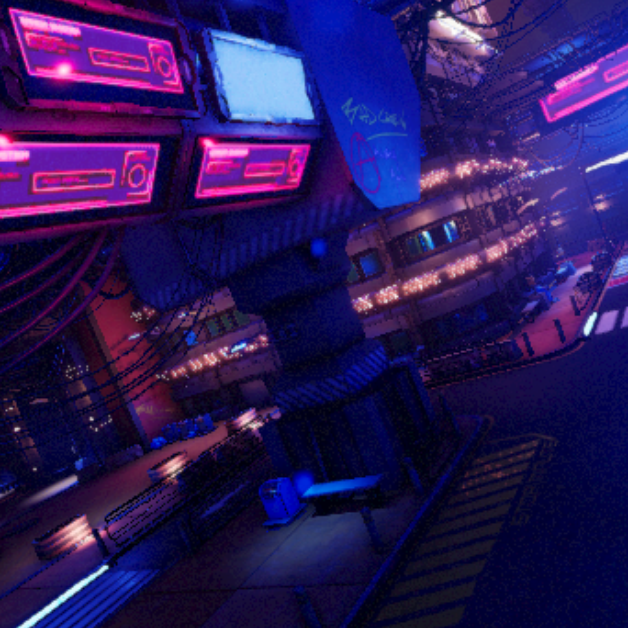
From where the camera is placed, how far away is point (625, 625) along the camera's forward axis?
8409mm

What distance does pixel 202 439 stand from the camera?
36117mm

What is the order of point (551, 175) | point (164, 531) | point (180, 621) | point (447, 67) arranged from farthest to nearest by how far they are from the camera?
point (551, 175), point (447, 67), point (164, 531), point (180, 621)

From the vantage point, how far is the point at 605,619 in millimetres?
8671

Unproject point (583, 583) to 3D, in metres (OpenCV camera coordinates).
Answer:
(4.55, 4.57, 9.69)

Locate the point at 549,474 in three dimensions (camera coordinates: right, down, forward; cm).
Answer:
(573, 394, 1407)

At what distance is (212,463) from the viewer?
1053 inches

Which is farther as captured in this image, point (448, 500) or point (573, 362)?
point (573, 362)

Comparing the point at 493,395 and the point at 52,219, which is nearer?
the point at 52,219

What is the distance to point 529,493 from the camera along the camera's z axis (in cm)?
1355

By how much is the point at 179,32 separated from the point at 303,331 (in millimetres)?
9493

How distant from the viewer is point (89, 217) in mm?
9396

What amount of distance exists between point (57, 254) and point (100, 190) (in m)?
1.21

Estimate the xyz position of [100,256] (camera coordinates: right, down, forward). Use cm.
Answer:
(-907, -238, 2507)

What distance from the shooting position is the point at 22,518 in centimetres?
3360

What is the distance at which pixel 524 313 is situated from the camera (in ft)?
105

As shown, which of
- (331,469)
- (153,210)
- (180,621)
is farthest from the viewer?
(331,469)

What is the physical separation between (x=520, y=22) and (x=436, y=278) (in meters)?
64.1

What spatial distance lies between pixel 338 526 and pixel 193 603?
4.13m

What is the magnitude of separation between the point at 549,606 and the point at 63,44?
11223 millimetres

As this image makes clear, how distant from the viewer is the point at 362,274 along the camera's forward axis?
1306 inches

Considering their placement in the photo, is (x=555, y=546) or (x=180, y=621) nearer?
(x=555, y=546)

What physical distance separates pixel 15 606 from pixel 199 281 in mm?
12436
